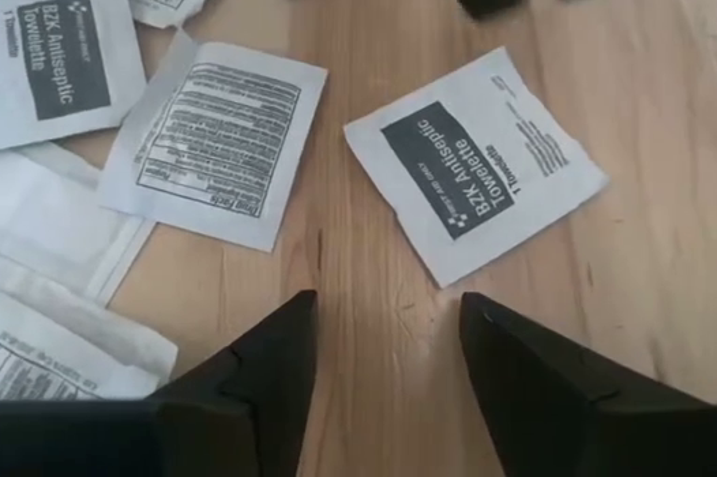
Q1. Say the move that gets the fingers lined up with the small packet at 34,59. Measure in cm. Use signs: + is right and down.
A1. (-10.2, -5.7)

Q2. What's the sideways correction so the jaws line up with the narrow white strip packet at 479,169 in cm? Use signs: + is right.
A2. +2.1

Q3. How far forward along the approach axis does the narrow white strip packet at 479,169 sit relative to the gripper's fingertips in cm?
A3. 2.0

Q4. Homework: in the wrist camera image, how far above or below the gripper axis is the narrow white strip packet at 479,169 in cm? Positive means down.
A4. -2.9

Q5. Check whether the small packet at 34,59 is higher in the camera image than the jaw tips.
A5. yes

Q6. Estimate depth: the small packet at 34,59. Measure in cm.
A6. 12.5

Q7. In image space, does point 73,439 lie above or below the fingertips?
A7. below

